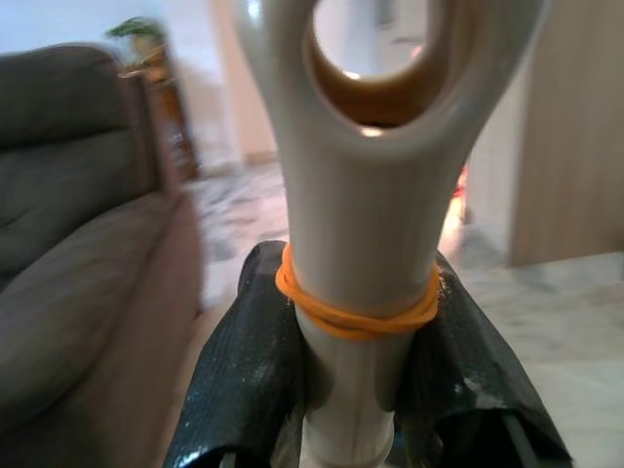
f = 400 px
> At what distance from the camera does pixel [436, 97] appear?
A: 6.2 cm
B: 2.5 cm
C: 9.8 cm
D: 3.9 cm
A: 6.2 cm
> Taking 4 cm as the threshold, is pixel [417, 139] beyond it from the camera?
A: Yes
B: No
A: Yes
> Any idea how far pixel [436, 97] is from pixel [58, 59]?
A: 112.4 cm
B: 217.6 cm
A: 112.4 cm
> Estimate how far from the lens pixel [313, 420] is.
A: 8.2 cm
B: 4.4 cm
A: 8.2 cm
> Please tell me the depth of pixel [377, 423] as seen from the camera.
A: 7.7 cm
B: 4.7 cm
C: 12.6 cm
A: 7.7 cm
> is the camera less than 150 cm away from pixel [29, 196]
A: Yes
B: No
A: Yes
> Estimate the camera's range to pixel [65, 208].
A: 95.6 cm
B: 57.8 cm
A: 95.6 cm
